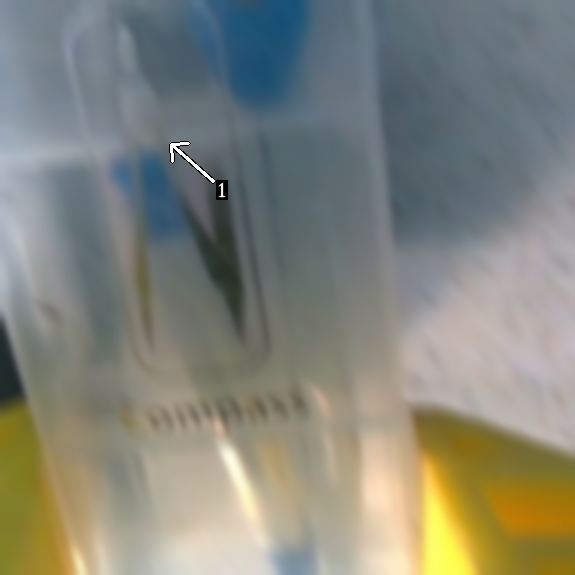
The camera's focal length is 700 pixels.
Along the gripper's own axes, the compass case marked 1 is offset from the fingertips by 0.9 centimeters left, 4.1 centimeters up and 0.5 centimeters forward.
